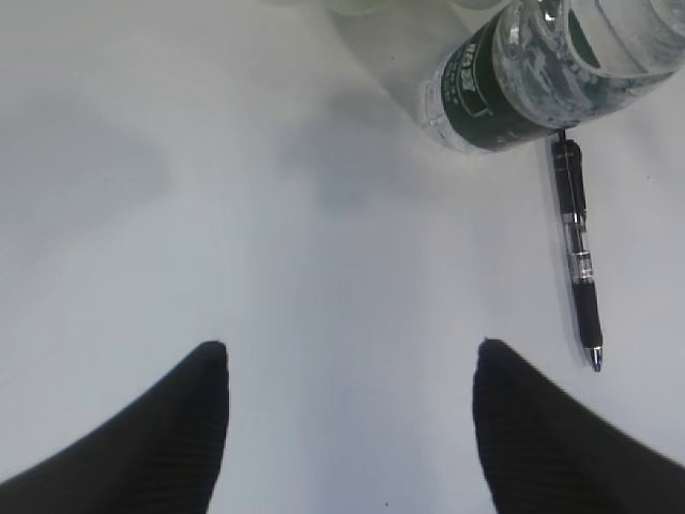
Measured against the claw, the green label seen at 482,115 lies right.
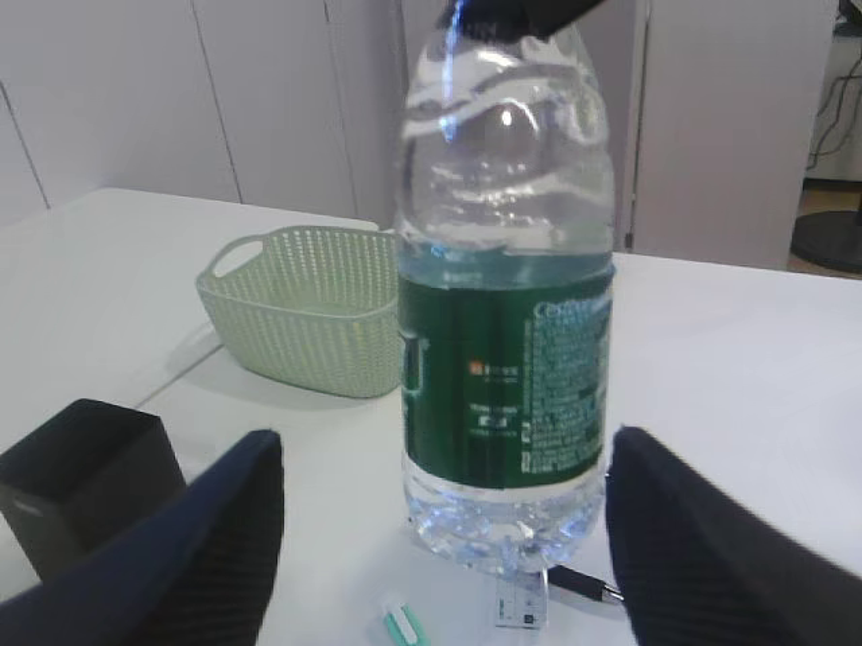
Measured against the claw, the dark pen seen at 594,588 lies right.
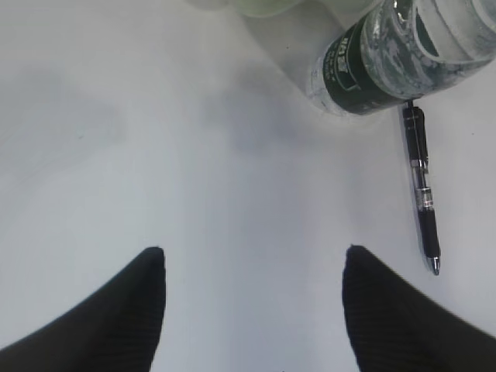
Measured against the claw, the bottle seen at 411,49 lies right.
